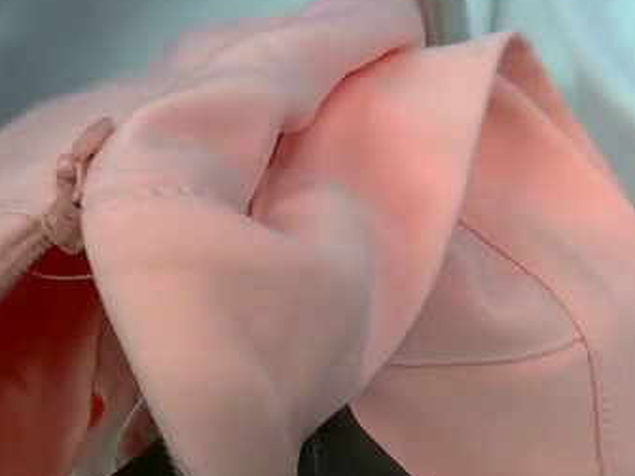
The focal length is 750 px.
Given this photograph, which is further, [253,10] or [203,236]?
[253,10]

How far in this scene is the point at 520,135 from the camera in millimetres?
194

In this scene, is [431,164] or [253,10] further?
[253,10]

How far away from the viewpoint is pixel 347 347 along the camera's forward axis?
4.43 inches

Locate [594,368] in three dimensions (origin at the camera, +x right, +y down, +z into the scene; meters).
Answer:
(0.068, 0.032, 0.183)

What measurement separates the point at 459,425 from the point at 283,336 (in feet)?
0.30

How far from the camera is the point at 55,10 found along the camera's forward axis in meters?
0.47

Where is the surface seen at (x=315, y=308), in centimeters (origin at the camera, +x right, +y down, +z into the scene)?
(0.0, 1.0, 10.6)

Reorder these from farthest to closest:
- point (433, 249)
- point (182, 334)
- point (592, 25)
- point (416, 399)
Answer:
point (592, 25), point (416, 399), point (433, 249), point (182, 334)

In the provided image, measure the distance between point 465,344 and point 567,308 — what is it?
0.03 meters

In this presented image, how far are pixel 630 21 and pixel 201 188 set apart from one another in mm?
348

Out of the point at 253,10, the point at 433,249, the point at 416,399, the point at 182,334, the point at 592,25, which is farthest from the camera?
the point at 253,10

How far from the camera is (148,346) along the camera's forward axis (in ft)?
0.29

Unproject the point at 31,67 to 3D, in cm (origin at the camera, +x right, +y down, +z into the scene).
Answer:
(-17.4, -10.3, 45.6)

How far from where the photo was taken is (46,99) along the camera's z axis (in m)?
0.44

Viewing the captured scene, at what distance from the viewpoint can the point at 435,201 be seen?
147mm

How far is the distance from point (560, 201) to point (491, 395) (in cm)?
5.4

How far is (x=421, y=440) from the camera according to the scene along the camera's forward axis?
17.3 centimetres

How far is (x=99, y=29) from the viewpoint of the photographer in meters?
0.46

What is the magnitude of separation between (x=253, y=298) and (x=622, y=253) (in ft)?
0.42

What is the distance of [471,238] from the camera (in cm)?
18.6

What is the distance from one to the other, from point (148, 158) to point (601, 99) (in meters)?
0.16

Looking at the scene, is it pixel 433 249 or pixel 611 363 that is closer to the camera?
pixel 433 249
